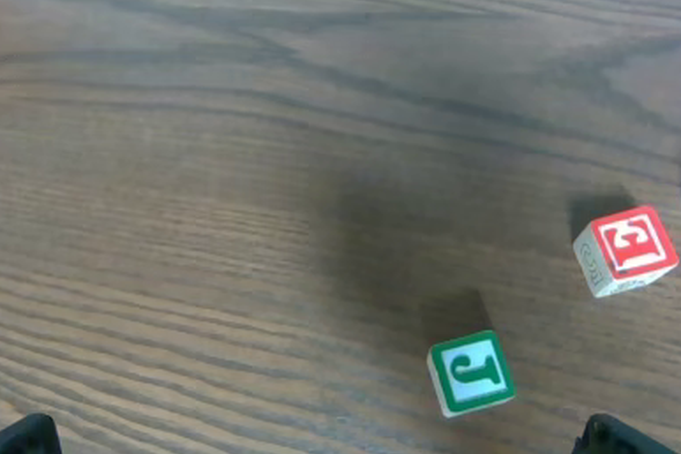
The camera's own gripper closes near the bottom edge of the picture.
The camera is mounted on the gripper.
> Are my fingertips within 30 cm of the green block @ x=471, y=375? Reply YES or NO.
YES
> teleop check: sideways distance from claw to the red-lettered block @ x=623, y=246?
Maybe 141 mm right.
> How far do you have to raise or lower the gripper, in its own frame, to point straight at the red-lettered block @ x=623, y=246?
It's 41 mm down.
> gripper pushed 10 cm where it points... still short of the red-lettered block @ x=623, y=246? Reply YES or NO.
YES
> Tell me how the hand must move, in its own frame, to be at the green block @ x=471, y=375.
Shift 70 mm right, 87 mm down and 127 mm forward.
